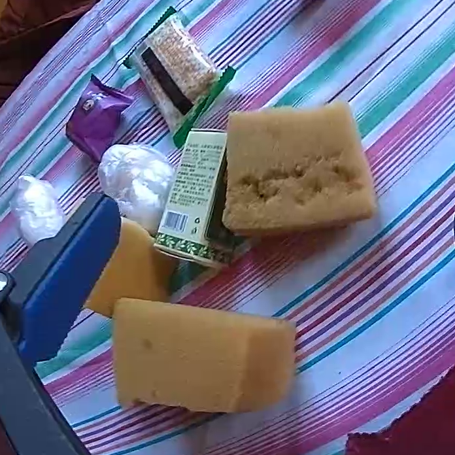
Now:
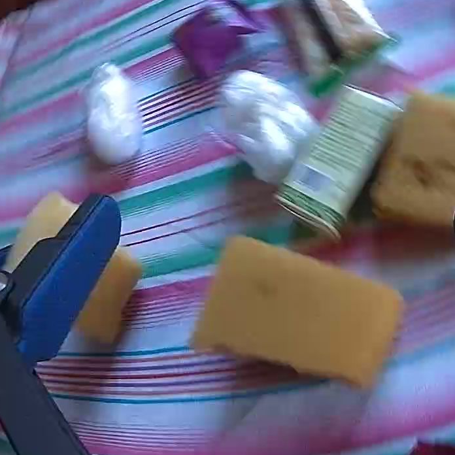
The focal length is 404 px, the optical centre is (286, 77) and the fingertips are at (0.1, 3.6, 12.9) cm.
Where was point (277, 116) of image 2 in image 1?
[142, 176]
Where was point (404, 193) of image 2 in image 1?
[248, 211]
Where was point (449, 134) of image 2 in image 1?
[272, 143]
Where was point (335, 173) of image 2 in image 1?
[191, 211]
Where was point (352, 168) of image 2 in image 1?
[203, 202]
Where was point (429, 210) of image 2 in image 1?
[274, 219]
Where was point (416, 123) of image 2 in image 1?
[239, 143]
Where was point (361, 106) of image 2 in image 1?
[200, 145]
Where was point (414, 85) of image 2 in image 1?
[257, 105]
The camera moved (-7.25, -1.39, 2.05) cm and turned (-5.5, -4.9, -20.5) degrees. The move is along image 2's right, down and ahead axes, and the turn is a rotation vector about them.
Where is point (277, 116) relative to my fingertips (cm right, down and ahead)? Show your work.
Same point in image 1: (142, 176)
Lens distortion: too large to triangulate
Depth ≈ 21.3 cm
Right of the camera = (x − centre x) × depth / focal length = (277 − 286) × 21.3 / 404 = -0.5 cm
Down from the camera = (y − centre y) × depth / focal length = (116 − 77) × 21.3 / 404 = 2.1 cm
From the fingertips = (right, down, depth) − fingertips = (-0.5, 2.1, 21.3) − (0.1, 3.6, 12.9) = (-0.6, -1.5, 8.4) cm
Between the fingers? no
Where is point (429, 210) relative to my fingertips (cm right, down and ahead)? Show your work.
Same point in image 1: (274, 219)
Lens distortion: too large to triangulate
Depth ≈ 16.0 cm
Right of the camera ≈ 6.2 cm
Down from the camera ≈ 5.7 cm
From the fingertips = (right, down, depth) − fingertips = (6.2, 5.7, 16.0) − (0.1, 3.6, 12.9) = (6.1, 2.1, 3.1) cm
Between the fingers? no
